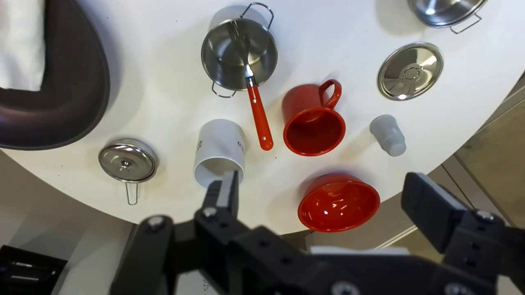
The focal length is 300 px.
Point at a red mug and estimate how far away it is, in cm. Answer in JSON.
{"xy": [314, 127], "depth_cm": 50.3}
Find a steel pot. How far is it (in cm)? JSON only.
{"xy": [223, 62], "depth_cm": 37.6}
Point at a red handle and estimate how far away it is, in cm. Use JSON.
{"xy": [257, 107], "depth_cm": 37.8}
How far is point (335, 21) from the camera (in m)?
0.414
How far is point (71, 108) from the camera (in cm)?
47.4
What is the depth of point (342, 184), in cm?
61.5
